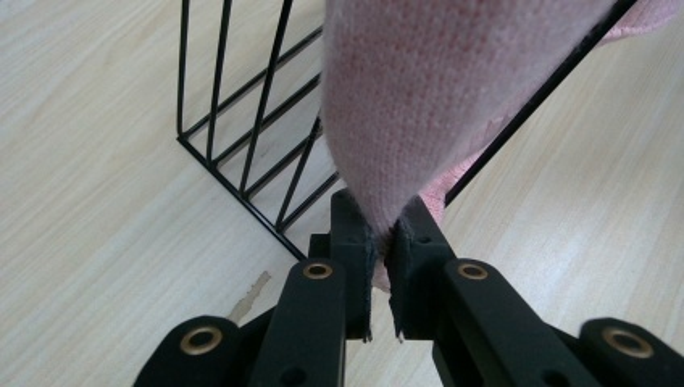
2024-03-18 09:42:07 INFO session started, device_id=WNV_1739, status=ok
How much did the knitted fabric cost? The photo can't tell us what it cost.
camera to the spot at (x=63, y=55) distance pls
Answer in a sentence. The spot at (x=63, y=55) sits about 267 mm away.
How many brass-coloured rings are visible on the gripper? There are four brass-coloured rings.
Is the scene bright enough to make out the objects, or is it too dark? It is bright enough to make out the objects clearly.
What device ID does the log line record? The log line records the device ID WNV_1739.
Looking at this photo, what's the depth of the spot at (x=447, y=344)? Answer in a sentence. The camera is 73 mm from the spot at (x=447, y=344).
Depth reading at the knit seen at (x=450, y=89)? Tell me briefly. Around 67 mm.
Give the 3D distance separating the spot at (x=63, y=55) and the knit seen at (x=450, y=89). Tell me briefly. 320 mm
